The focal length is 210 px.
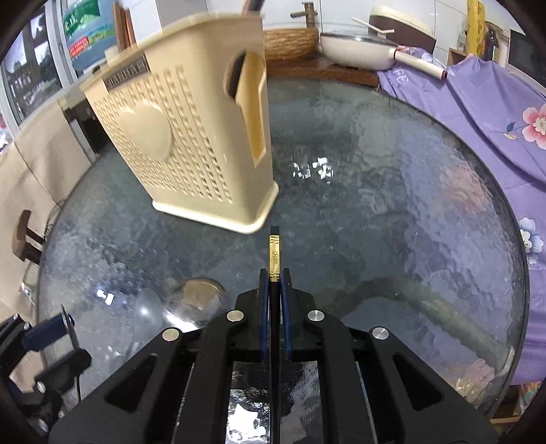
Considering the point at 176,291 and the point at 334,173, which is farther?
the point at 334,173

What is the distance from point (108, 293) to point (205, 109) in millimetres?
191

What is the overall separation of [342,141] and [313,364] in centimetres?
25.1

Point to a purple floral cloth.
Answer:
(494, 113)

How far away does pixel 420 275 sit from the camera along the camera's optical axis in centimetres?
13.4

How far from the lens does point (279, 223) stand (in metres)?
0.181

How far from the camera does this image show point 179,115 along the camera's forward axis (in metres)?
0.097

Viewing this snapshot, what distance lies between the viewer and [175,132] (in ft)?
0.355

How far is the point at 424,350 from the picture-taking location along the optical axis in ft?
0.324

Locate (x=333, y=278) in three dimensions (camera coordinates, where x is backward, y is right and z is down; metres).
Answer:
(-0.146, 0.045, 0.042)

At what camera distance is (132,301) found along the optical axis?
0.146m

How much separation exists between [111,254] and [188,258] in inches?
4.23

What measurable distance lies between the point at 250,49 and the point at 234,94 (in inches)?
1.17

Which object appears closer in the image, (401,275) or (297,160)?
(401,275)

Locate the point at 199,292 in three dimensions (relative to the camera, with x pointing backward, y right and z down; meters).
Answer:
(-0.147, -0.056, 0.055)

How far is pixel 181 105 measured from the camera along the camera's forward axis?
9.0cm

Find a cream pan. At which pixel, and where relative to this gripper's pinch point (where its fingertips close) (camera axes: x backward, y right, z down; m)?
[358,51], offset (-0.320, 0.263, -0.556)

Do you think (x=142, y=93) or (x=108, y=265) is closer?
(x=142, y=93)

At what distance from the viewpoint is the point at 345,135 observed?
26.2 cm
